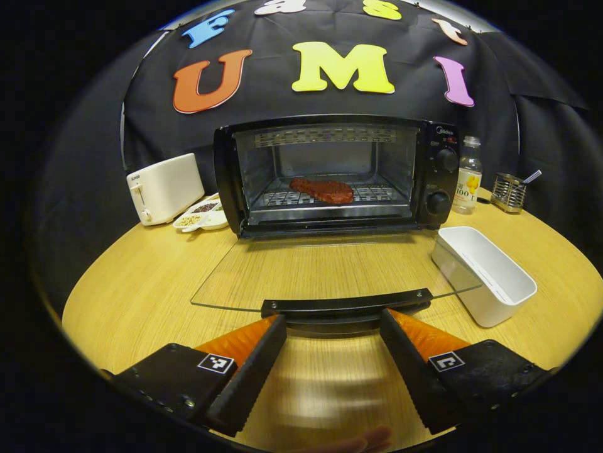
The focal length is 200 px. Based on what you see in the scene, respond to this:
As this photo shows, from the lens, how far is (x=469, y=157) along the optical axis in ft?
0.86

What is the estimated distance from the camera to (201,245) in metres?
0.32

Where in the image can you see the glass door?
(325, 270)

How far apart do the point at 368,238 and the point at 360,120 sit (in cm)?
18.7

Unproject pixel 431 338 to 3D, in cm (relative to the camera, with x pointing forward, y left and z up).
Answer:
(7.9, -7.1, -7.3)

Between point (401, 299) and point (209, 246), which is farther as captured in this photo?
point (209, 246)

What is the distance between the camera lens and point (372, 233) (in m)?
0.28

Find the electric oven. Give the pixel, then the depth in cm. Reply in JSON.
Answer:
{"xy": [336, 172], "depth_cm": 44.8}

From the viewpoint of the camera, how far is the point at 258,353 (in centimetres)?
8.6

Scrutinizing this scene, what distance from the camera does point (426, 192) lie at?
22.6cm

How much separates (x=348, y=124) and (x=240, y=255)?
243 mm

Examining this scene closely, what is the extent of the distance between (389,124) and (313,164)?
0.27m

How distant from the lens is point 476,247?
0.605 feet

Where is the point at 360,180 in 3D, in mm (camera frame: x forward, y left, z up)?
(388, -119, 107)

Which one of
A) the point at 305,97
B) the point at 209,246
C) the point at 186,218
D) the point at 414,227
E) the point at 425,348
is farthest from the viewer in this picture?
the point at 305,97

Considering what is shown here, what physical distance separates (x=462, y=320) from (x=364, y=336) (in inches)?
4.09

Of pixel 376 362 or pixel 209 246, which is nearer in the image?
pixel 376 362

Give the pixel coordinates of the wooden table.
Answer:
(141, 275)

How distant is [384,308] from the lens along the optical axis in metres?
0.13

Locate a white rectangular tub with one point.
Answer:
(483, 274)

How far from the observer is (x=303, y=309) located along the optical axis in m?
0.14
